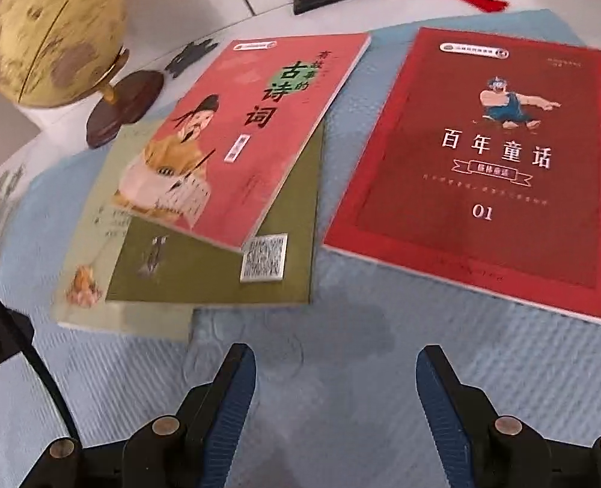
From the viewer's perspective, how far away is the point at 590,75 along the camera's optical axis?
0.19 metres

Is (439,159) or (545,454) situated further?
(439,159)

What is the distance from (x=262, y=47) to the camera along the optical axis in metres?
0.34

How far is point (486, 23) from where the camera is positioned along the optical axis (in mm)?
267

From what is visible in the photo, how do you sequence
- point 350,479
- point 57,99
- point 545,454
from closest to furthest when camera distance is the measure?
point 545,454 < point 350,479 < point 57,99

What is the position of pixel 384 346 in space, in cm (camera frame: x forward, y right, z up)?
(18.2, 4.3, -5.3)

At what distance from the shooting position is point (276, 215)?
240 millimetres

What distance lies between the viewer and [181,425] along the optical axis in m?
0.08

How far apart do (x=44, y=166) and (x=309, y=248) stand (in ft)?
1.74

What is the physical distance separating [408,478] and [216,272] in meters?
0.17

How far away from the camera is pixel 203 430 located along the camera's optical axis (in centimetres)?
7.5

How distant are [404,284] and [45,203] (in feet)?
1.52

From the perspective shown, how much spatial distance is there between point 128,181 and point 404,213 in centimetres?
24.5

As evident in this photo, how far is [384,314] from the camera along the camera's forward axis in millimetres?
190

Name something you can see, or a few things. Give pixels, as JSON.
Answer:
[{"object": "yellowed globe", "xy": [47, 24]}]

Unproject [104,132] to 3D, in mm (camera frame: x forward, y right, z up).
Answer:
(408, -250, 141)

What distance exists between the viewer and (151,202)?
0.934ft

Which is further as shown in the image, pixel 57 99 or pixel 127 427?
pixel 57 99
